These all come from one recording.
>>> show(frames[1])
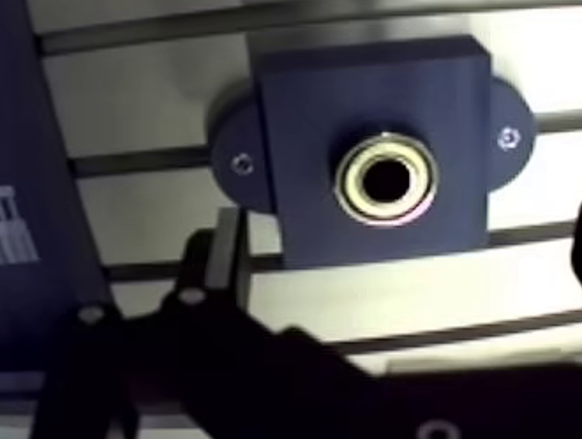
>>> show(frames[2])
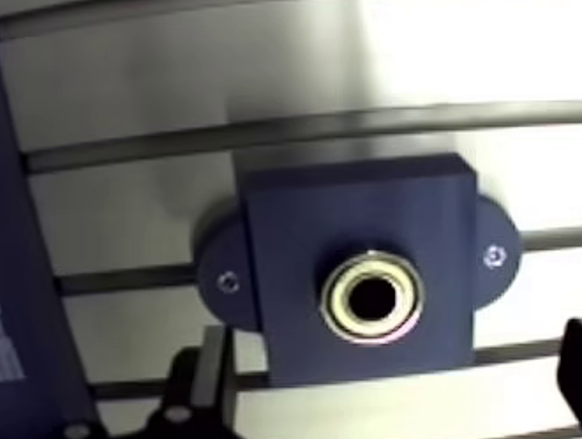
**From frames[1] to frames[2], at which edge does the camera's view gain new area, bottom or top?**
top

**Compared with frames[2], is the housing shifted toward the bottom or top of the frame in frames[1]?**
top

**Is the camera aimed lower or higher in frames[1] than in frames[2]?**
lower

